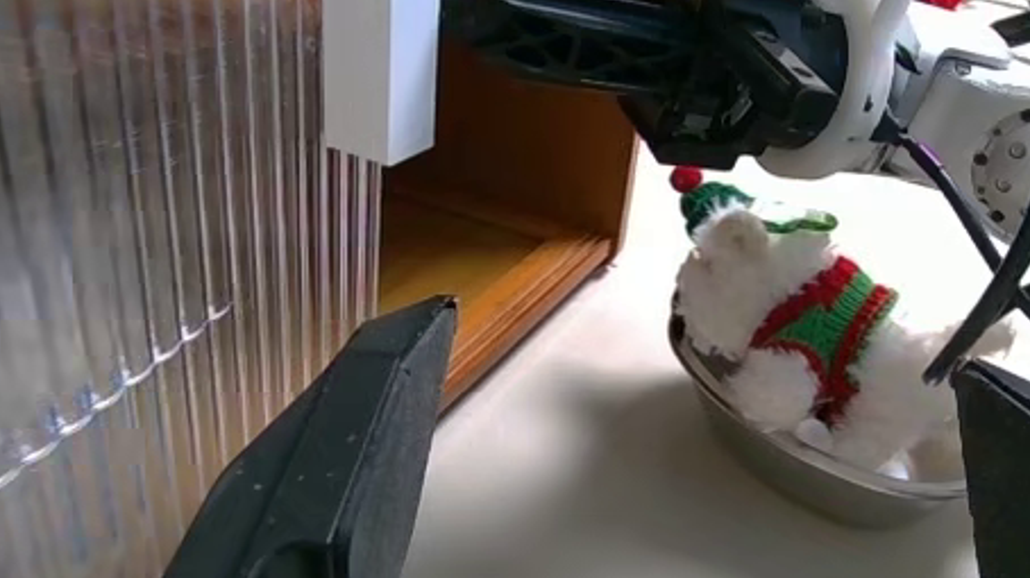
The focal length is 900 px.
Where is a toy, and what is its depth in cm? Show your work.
Position in the image: (777, 304)
Edges: (782, 431), (840, 255)
Size in pixels = √((840 - 782)² + (431 - 255)²) = 185 px
True size ≈ 7.7 cm
Distance from the camera = focal length · true size / size in pixels = 900 · 7.7 / 185 = 37.5 cm
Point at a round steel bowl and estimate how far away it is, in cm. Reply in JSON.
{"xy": [851, 497], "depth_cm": 33.6}
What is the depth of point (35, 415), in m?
0.169
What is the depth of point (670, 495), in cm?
35.5
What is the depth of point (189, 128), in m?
0.183
